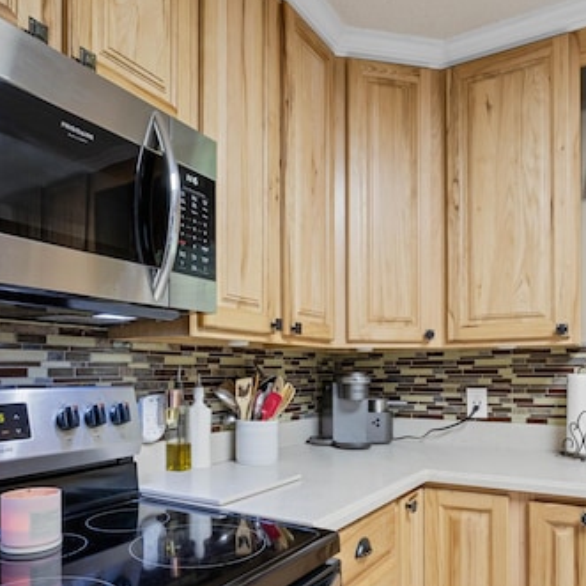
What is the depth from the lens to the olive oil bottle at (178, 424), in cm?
162.7
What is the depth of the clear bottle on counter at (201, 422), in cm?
163.9
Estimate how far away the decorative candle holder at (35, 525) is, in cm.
96.4
